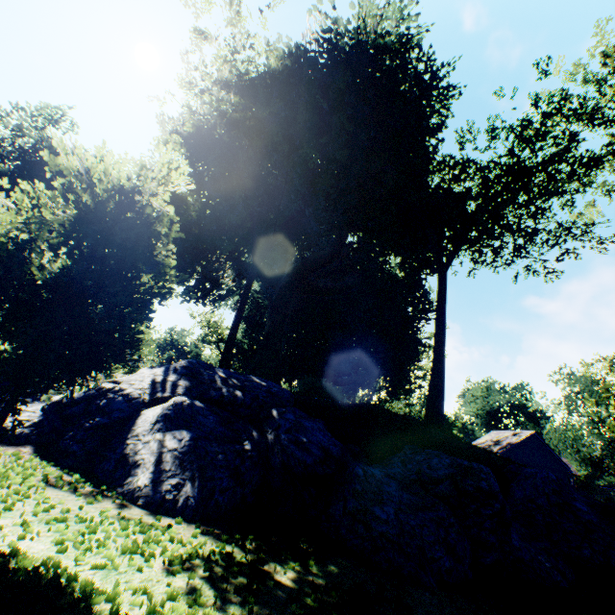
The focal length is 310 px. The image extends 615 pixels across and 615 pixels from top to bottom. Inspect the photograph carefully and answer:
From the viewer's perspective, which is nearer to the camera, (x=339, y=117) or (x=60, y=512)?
(x=60, y=512)

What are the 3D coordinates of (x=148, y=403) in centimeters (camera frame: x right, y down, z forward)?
(-396, 238, 766)

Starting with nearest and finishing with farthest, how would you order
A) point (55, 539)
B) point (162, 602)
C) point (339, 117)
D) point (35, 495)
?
point (162, 602) → point (55, 539) → point (35, 495) → point (339, 117)

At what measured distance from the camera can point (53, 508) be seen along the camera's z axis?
13.9 feet

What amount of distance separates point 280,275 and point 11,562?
26.3m

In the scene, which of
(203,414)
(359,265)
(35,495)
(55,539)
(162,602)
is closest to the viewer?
(162,602)

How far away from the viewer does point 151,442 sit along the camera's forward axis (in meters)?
6.16

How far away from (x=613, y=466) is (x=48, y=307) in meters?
103

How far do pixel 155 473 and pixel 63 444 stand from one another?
2.48 m

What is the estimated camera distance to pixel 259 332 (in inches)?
1588

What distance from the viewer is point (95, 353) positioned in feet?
13.1

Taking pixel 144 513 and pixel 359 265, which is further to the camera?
pixel 359 265

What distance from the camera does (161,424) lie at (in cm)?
655

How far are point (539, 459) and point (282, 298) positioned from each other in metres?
48.5

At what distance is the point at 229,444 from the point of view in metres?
6.77

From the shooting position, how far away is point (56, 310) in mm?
3795

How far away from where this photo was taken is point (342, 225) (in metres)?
24.7

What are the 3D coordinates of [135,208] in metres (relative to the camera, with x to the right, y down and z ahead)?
(-2.65, -1.53, 4.72)

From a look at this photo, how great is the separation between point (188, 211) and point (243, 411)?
731 inches

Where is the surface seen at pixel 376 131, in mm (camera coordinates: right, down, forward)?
(3917, -10053, 17531)

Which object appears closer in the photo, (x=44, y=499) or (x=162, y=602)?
(x=162, y=602)

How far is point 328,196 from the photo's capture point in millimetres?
22938

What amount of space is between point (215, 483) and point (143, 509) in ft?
4.01
